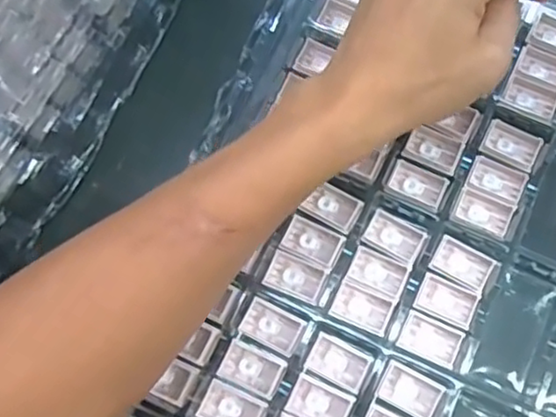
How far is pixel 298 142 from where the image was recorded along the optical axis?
1.000 feet

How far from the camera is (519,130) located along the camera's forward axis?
39.4cm

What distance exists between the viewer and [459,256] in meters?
0.386

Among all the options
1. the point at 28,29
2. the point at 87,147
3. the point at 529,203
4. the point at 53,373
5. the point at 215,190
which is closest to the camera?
the point at 53,373

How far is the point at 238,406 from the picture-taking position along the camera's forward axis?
0.380 metres

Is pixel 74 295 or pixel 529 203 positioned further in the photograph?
pixel 529 203

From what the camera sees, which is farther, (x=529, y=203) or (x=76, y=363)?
(x=529, y=203)

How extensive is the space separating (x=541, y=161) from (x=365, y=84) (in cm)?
14.8

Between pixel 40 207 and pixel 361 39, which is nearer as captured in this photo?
pixel 361 39

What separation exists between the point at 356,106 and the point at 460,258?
0.431 ft

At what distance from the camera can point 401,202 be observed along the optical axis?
0.394m

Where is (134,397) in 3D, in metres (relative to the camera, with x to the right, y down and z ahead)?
(-0.062, 0.084, 0.312)

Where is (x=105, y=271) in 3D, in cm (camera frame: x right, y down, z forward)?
(-7.0, 2.6, 28.8)

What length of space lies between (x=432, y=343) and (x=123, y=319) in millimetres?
176

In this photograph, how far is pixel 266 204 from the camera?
1.007 feet

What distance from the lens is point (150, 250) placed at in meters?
0.296

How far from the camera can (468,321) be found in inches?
14.64

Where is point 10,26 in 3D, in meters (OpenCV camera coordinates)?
(-0.126, -0.087, 0.336)

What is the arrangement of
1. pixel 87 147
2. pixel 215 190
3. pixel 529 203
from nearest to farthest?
pixel 215 190, pixel 529 203, pixel 87 147

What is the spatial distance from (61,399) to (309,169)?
0.457 ft

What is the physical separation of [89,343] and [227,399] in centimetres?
12.0

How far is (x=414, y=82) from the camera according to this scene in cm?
30.6

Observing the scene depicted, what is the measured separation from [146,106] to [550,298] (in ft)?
0.935
